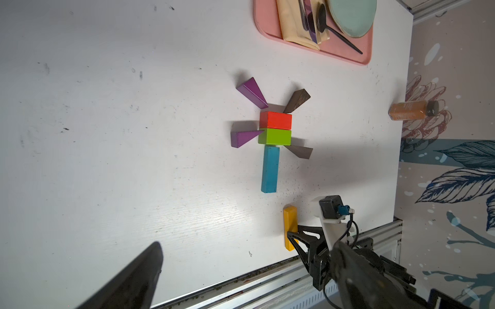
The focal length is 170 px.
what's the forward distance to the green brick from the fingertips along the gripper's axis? Around 25.0 centimeters.
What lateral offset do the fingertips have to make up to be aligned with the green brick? 5.4 centimeters to the right.
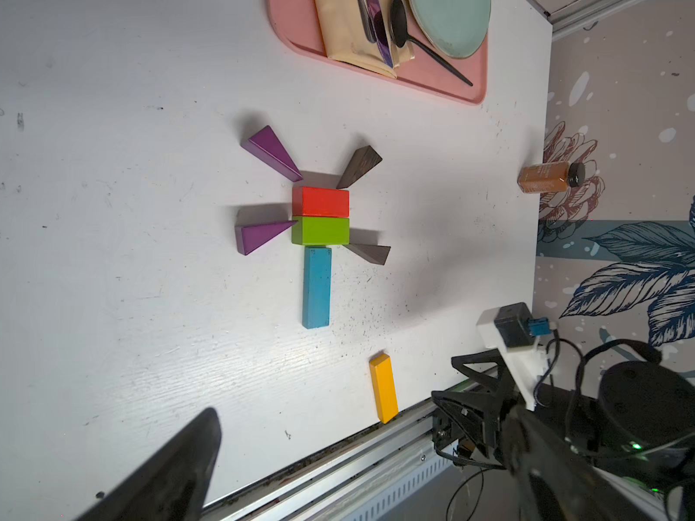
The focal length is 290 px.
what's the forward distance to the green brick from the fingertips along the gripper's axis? Around 23.8 centimeters.
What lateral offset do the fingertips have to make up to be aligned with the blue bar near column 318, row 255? 5.1 centimeters to the left.
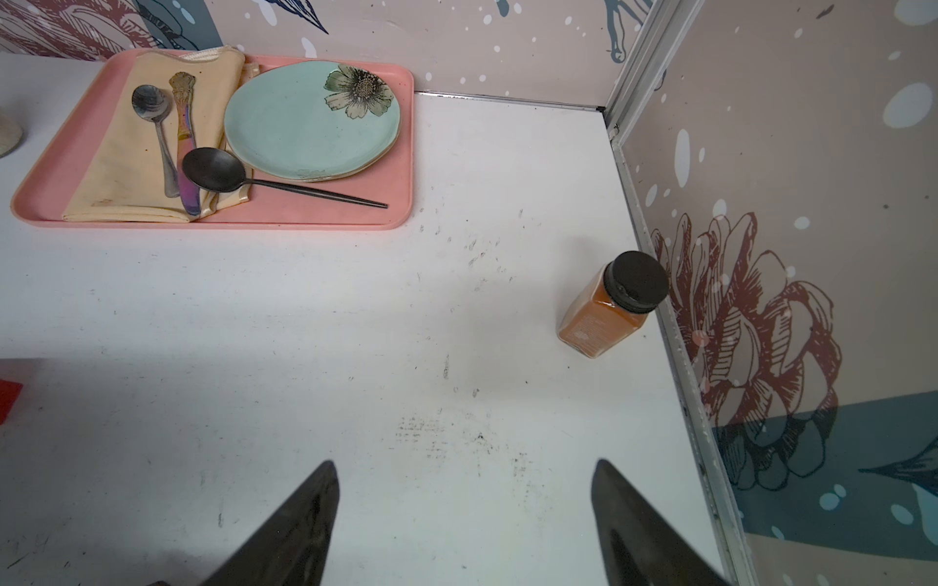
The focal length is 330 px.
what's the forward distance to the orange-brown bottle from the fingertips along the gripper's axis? Around 14.6 centimeters.
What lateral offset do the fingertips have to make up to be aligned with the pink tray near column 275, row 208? 20.9 centimeters to the left.
